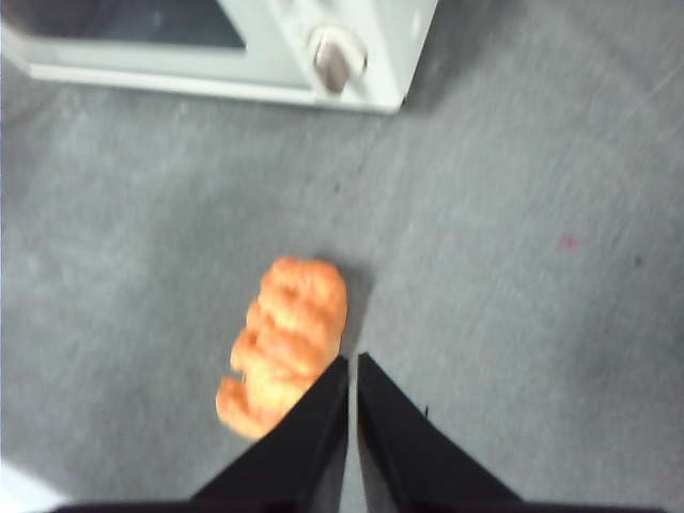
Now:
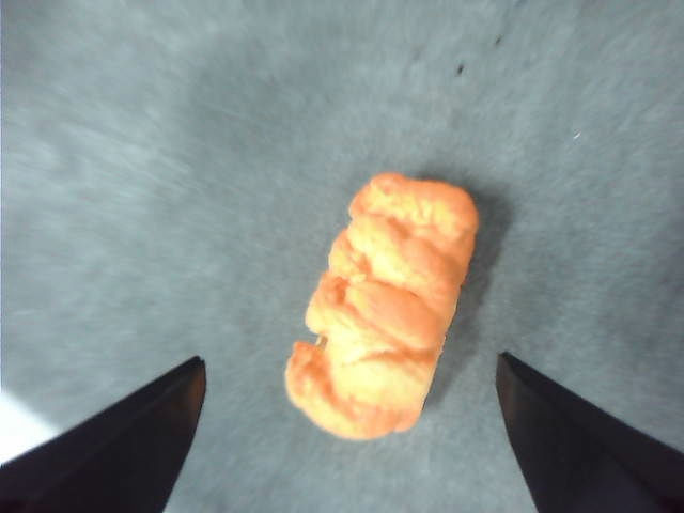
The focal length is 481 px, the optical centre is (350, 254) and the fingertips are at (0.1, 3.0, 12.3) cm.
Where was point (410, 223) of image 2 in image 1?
[298, 289]
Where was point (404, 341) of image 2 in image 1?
[295, 367]
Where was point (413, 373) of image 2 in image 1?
[301, 387]
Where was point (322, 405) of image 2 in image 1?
[240, 417]
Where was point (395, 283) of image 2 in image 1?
[289, 329]
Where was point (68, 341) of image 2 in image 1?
[51, 406]
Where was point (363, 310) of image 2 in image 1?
[268, 349]
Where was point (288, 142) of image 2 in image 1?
[220, 243]
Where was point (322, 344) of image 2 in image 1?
[244, 382]
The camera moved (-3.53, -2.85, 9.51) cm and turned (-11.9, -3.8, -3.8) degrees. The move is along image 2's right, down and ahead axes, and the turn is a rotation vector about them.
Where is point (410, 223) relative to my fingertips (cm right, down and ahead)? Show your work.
Match in image 1: (298, 289)
Lens distortion: small
With the camera's turn undone = (298, 289) rotated by (11.9, 3.8, 3.8) degrees = (331, 186)
Parallax in x = 331 - 410 = -79 px
Pixels from centre = 331 - 350 = -19 px
Depth = (focal length * move right - pixels from centre * move ahead) / parallax = (481 * (-3.53) - (-19) * 9.51) / (-79) = (-1697.93 - (-180.69)) / (-79) = -1517.24 / (-79) = 19.2 cm
Right of the camera = (x - centre x) * depth / focal length = (410 - 350) * 19.2 / 481 = 2.4 cm
Down from the camera = (y - centre y) * depth / focal length = (223 - 254) * 19.2 / 481 = -1.2 cm
Offset = (right, down, depth) - fingertips = (2.4, -1.2, 19.2) - (0.1, 3.0, 12.3) = (2.3, -4.2, 6.9) cm
Between the fingers? no
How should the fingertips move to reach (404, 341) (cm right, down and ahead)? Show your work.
Match in image 1: (295, 367)
Lens distortion: small
With the camera's turn undone = (295, 367) rotated by (11.9, 3.8, 3.8) degrees = (324, 262)
Parallax in x = 324 - 404 = -80 px
Pixels from centre = 324 - 350 = -26 px
Depth = (focal length * move right - pixels from centre * move ahead) / parallax = (481 * (-3.53) - (-26) * 9.51) / (-80) = (-1697.93 - (-247.26)) / (-80) = -1450.67 / (-80) = 18.1 cm
Right of the camera = (x - centre x) * depth / focal length = (404 - 350) * 18.1 / 481 = 2.0 cm
Down from the camera = (y - centre y) * depth / focal length = (341 - 254) * 18.1 / 481 = 3.3 cm
Offset = (right, down, depth) - fingertips = (2.0, 3.3, 18.1) - (0.1, 3.0, 12.3) = (1.9, 0.3, 5.8) cm
Between the fingers? no
